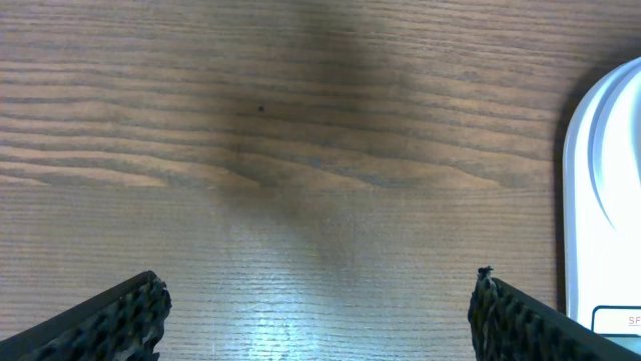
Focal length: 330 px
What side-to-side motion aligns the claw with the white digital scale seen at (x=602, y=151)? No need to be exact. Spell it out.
Seven inches to the right.
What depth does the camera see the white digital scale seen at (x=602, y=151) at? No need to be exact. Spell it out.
Eight inches.
